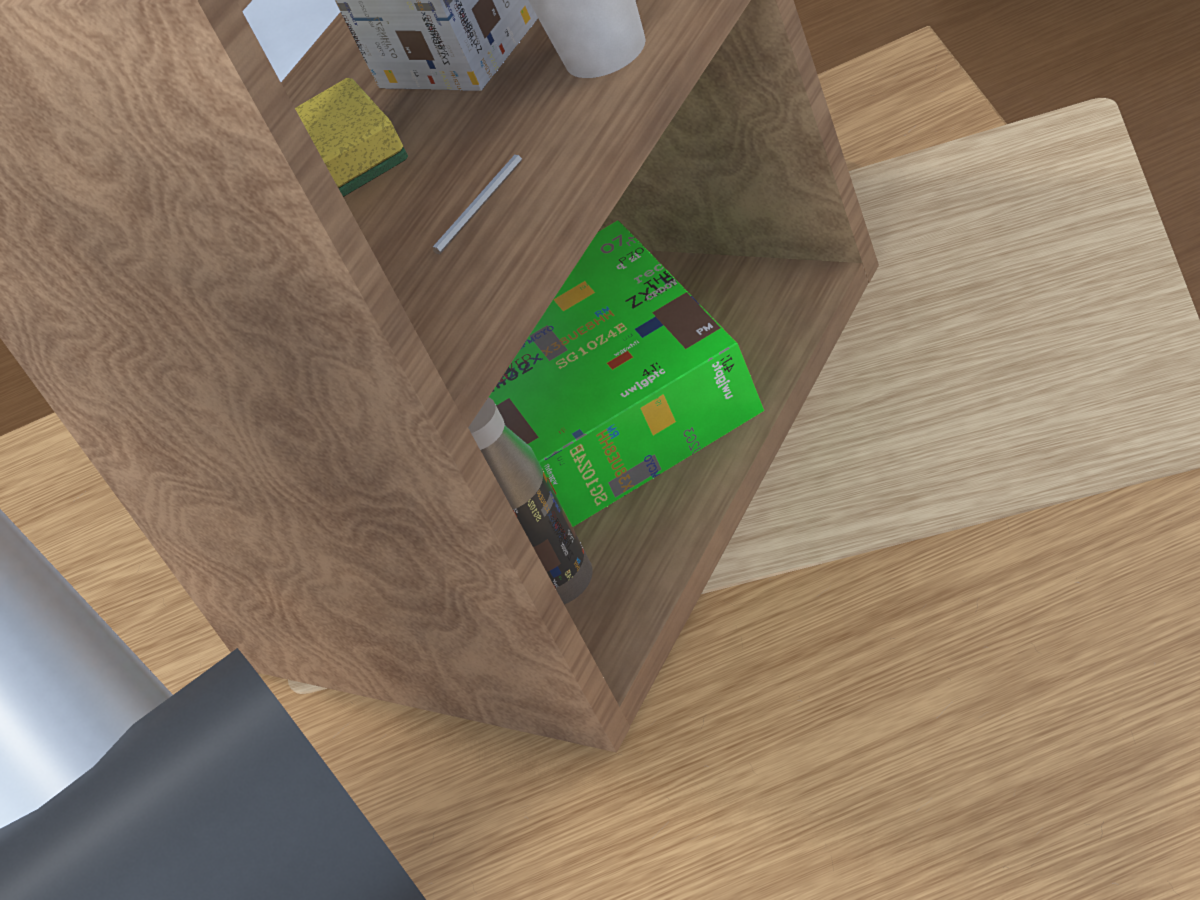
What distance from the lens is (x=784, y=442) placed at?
120.0 centimetres

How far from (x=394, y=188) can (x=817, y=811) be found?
398mm

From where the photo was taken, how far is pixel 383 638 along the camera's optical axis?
3.606ft

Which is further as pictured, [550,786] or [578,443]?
[578,443]

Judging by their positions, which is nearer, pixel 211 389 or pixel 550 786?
pixel 211 389

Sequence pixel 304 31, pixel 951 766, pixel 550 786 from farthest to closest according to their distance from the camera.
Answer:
pixel 304 31, pixel 550 786, pixel 951 766

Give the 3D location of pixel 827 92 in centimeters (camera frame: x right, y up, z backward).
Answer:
(16.6, 26.1, -144.6)

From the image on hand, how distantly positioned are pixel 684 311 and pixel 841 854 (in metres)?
0.364

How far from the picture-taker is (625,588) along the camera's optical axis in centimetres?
113.4

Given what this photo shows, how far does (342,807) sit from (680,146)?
2.622ft

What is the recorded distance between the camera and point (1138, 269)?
1200 millimetres

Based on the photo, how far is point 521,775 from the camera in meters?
1.088

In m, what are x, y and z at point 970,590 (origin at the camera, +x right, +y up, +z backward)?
(0.201, -0.076, -1.072)

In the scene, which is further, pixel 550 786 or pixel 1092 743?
pixel 550 786

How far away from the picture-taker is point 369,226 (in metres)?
1.049

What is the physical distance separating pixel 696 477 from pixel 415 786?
246mm

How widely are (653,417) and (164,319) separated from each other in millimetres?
327

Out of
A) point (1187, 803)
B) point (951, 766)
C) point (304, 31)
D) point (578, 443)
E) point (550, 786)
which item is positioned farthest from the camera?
point (304, 31)

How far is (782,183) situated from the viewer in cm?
124.4

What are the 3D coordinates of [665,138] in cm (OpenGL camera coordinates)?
(4.2, 19.9, -126.2)

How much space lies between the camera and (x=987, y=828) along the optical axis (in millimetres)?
964

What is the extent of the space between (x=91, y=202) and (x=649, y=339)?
0.395 metres

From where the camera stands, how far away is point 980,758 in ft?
3.260
